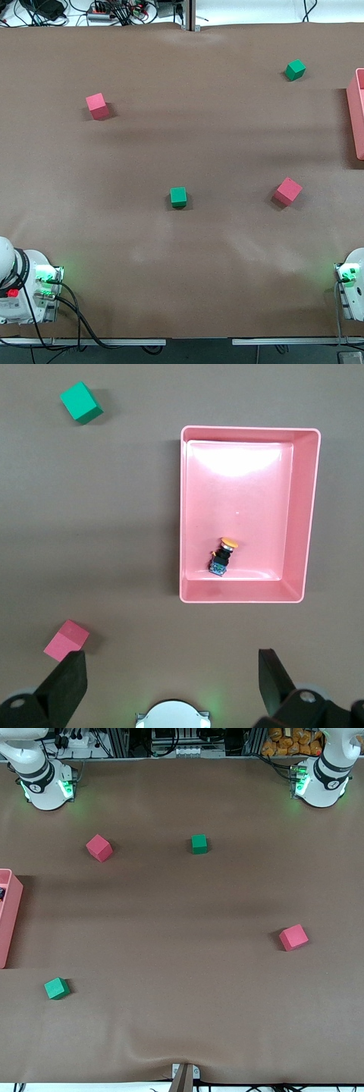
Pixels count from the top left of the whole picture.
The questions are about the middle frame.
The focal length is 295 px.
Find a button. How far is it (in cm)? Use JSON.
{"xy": [222, 556], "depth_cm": 62.0}
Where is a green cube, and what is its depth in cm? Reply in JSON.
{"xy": [81, 402], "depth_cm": 52.1}
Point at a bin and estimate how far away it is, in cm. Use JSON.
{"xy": [252, 434], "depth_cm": 54.1}
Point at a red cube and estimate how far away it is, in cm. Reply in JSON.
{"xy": [67, 641], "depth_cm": 62.4}
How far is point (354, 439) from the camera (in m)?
0.594
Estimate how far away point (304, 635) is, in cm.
70.1
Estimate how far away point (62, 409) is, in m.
0.569
